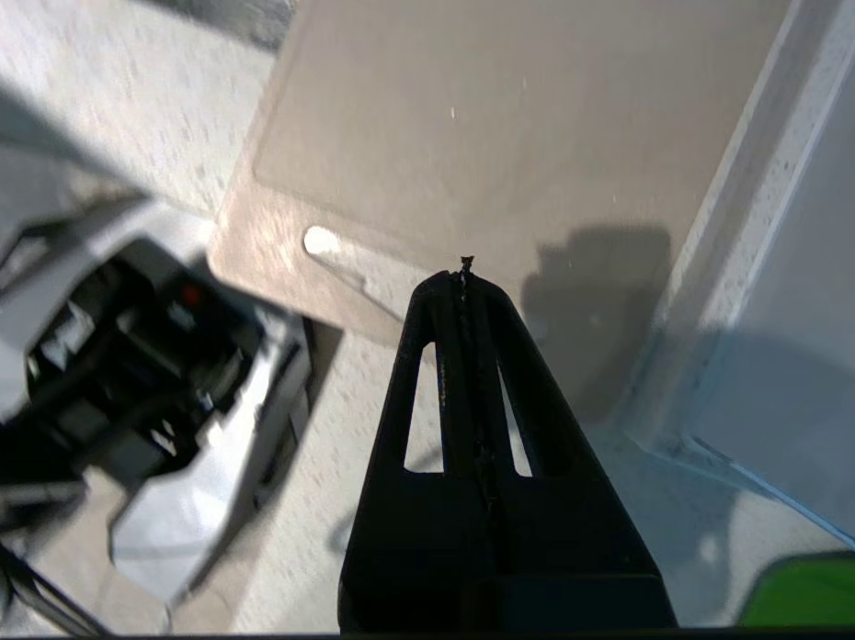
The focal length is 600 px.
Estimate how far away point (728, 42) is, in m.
0.305
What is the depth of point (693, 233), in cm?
31.7
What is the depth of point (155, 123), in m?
0.340
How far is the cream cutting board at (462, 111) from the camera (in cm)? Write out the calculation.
Actual size: about 24.5 cm
Endpoints: (286, 41), (705, 209)
Size in pixels = sqrt((705 - 286)^2 + (209 - 41)^2) = 451 px
Distance from the camera = focal length * actual size / size in pixels = 600 * 24.5 / 451 = 32.6 cm
